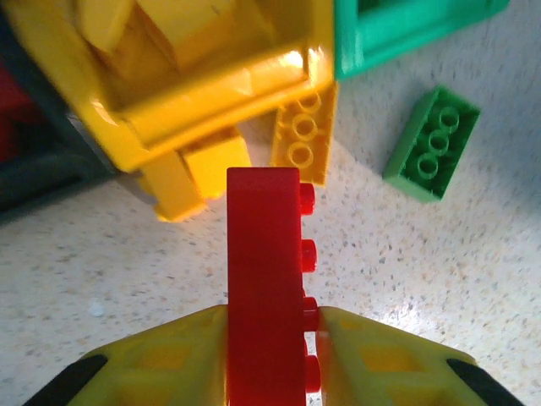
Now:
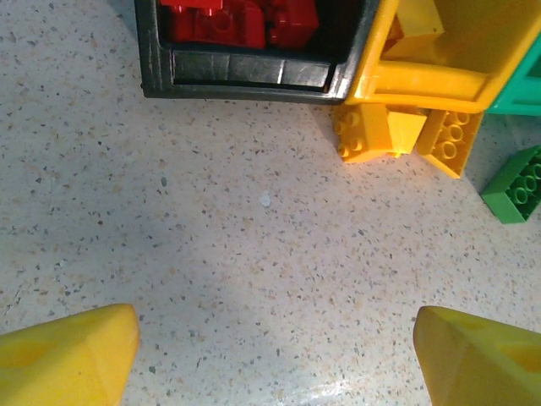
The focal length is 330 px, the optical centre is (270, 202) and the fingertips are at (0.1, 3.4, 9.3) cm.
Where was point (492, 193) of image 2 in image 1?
[390, 175]
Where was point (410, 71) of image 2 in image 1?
[173, 101]
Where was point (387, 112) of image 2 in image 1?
[182, 159]
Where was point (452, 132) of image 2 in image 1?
[299, 128]
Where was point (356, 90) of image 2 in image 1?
[119, 159]
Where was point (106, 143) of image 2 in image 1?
out of view
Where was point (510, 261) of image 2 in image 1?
[450, 241]
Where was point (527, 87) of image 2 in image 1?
[368, 28]
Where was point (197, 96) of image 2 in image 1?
out of view
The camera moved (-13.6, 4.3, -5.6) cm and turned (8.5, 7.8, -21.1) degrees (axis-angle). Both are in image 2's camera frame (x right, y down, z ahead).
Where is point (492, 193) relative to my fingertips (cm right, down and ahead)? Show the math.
Same point in image 1: (390, 175)
Lens distortion: small
With the camera's turn undone = (390, 175) rotated by (-8.5, -7.8, 21.1) degrees = (336, 259)
Shift in x = 336 - 492 = -156 px
Pixels from centre = 336 - 270 = 66 px
Depth = (focal length * move right - pixels from centre * move ahead) / shift = (330 * (-13.6) - 66 * (-5.6)) / (-156) = (-4488 - (-369.6)) / (-156) = -4118.4 / (-156) = 26.4 cm
Right of the camera ~ 18.0 cm
Down from the camera ~ -0.8 cm
From the fingertips = (right, down, depth) - fingertips = (18.0, -0.8, 26.4) - (0.1, 3.4, 9.3) = (17.9, -4.2, 17.1) cm
Between the fingers? no
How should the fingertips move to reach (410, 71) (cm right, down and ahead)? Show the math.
Same point in image 1: (173, 101)
Lens distortion: small
With the camera's turn undone = (173, 101) rotated by (-8.5, -7.8, 21.1) degrees = (163, 113)
Shift in x = 163 - 410 = -247 px
Pixels from centre = 163 - 270 = -107 px
Depth = (focal length * move right - pixels from centre * move ahead) / shift = (330 * (-13.6) - (-107) * (-5.6)) / (-247) = (-4488 - 599.2) / (-247) = -5087.2 / (-247) = 20.6 cm
Right of the camera = (x - centre x) * depth / focal length = (410 - 270) * 20.6 / 330 = 8.7 cm
Down from the camera = (y - centre y) * depth / focal length = (71 - 202) * 20.6 / 330 = -8.2 cm
From the fingertips = (right, down, depth) - fingertips = (8.7, -8.2, 20.6) - (0.1, 3.4, 9.3) = (8.6, -11.6, 11.3) cm
Between the fingers? no
